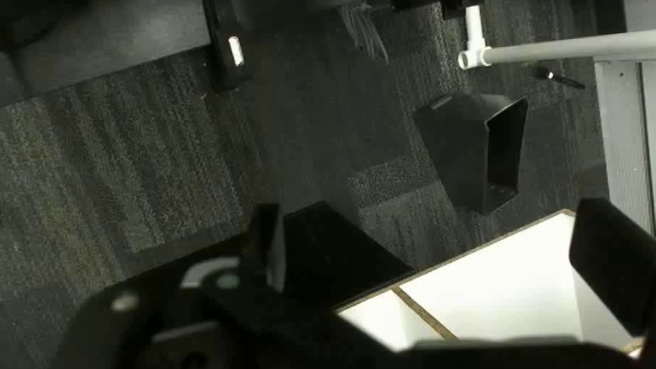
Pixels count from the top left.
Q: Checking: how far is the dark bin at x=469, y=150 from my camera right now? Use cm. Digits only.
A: 111
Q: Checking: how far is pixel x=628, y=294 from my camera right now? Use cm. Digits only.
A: 13
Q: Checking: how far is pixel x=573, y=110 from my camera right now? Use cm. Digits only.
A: 139
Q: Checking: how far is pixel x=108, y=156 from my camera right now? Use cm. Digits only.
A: 107
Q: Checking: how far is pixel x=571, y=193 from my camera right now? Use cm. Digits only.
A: 143
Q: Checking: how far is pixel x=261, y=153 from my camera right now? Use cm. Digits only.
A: 115
